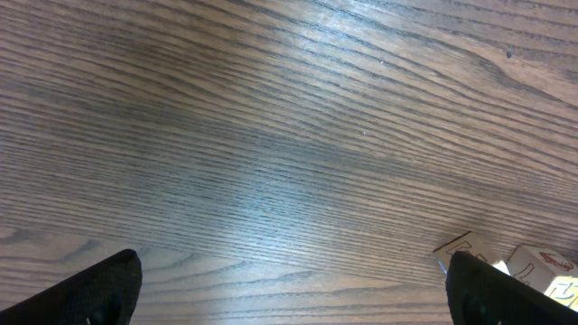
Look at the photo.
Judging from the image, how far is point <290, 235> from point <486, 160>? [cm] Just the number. 13.1
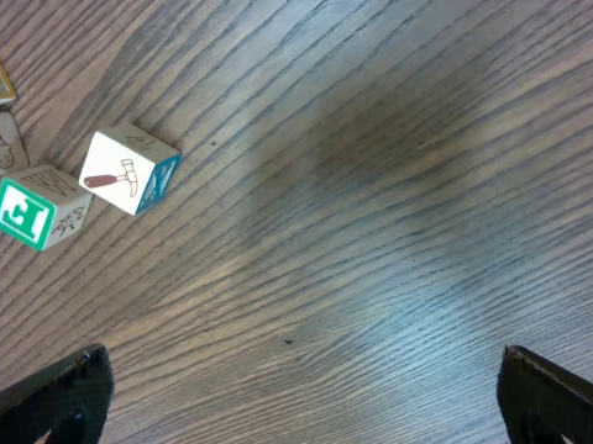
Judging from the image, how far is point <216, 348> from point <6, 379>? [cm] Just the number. 16.6
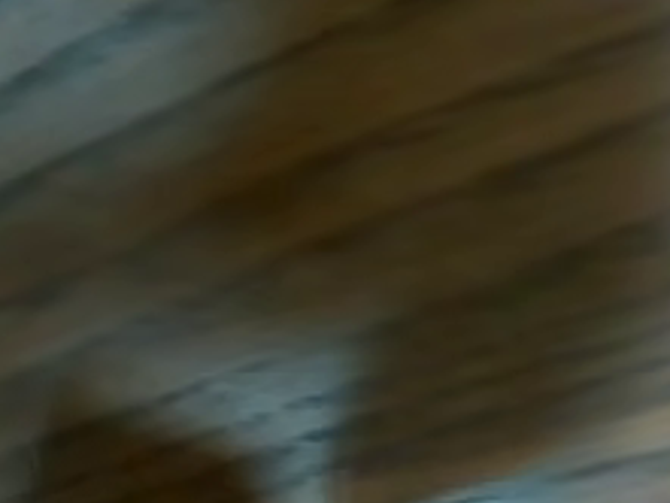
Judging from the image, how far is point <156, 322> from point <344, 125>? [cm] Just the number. 2.7
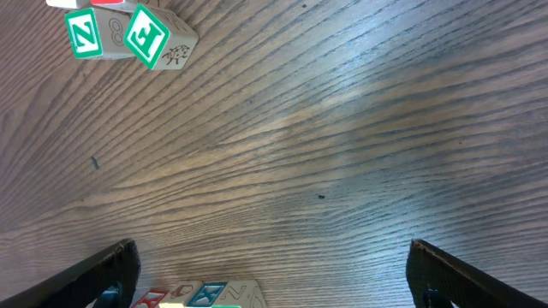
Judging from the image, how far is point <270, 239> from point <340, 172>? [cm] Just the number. 8.1
